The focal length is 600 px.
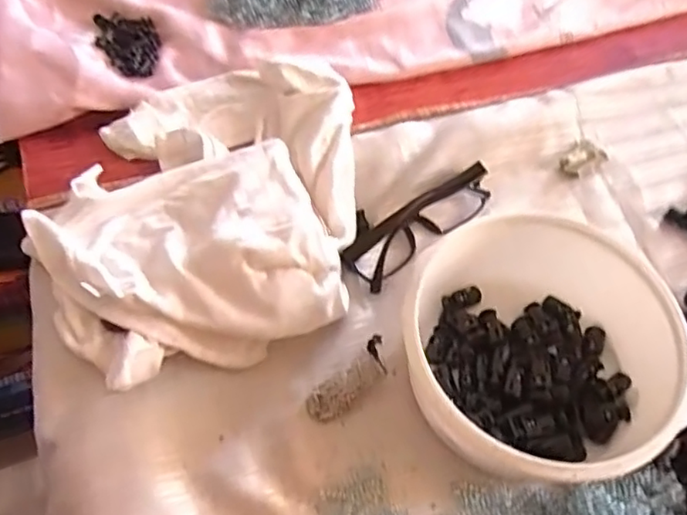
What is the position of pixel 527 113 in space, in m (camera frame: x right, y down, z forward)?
(0.155, -0.121, 0.509)

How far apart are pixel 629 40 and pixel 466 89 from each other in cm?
17.7

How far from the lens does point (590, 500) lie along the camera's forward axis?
0.346 m

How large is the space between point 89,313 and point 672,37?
1.916 ft

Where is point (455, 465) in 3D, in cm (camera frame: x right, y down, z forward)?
(6.9, 12.9, 36.7)

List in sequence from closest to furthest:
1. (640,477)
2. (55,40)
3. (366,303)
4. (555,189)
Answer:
(640,477) → (366,303) → (555,189) → (55,40)

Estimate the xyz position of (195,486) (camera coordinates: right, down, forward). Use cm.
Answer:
(-9.0, 13.9, 36.2)

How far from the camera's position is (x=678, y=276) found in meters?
0.447

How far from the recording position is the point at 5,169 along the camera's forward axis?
33.76 inches

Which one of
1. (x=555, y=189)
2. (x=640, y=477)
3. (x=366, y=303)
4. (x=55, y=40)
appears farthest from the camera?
(x=55, y=40)

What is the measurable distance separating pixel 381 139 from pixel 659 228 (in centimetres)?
23.0

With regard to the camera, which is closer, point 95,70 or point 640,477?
point 640,477

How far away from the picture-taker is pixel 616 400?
1.223 feet

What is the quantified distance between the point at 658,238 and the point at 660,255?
0.050 feet

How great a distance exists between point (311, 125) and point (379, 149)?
57 millimetres

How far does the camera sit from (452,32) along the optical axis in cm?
57.8

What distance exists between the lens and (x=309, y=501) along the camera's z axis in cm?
35.5

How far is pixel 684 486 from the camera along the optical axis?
0.349 m

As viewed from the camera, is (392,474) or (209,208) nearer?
(392,474)

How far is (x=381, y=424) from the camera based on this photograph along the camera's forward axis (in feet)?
1.242

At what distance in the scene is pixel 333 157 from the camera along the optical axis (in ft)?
1.547

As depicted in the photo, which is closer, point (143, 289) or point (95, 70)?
point (143, 289)

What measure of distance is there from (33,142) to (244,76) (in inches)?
7.19
